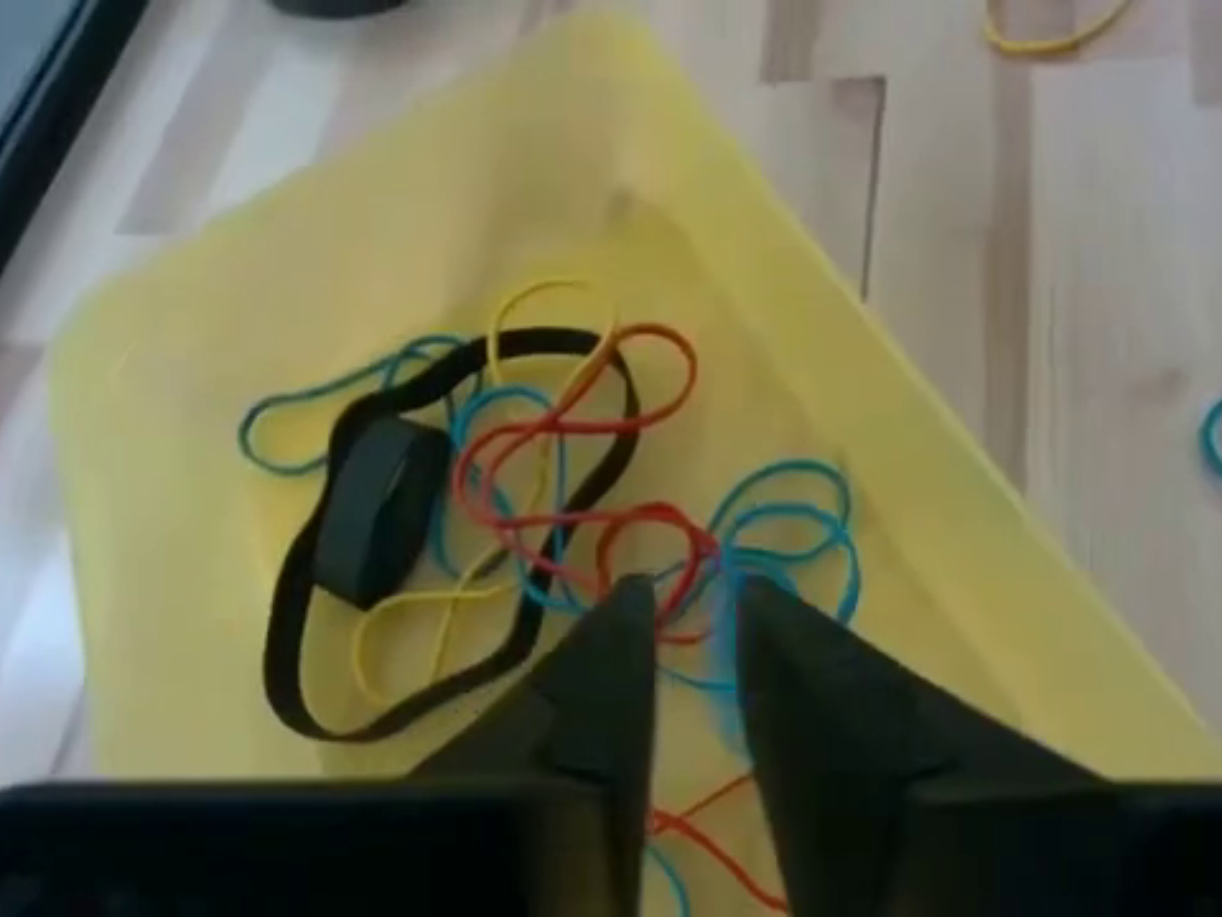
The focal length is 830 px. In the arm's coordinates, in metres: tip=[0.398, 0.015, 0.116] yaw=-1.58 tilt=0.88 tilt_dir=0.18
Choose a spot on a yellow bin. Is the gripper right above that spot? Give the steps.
Yellow bin: pixel (558, 174)
Spot straight below the gripper: (762, 752)
Gap right in the picture ≈ -0.047 m
Gap up in the picture ≈ 0.172 m
Picture right, in the arm's axes = (cos(yaw), sin(yaw)) = (cos(-1.58), sin(-1.58)) = (-0.009, -1.000)
Picture up, in the arm's axes = (-sin(yaw), cos(yaw)) = (1.000, -0.009)
Move = gap right · picture right + gap up · picture up = -0.047 · (-0.009, -1.000) + 0.172 · (1.000, -0.009) = (0.172, 0.045) m
Target = tip + move = (0.398, 0.015) + (0.172, 0.045) = (0.570, 0.060) m
Distance to move = √(0.172² + 0.045²) = 0.178 m
Lined up (within 0.02 m)? 0.178 ≥ 0.02, so no
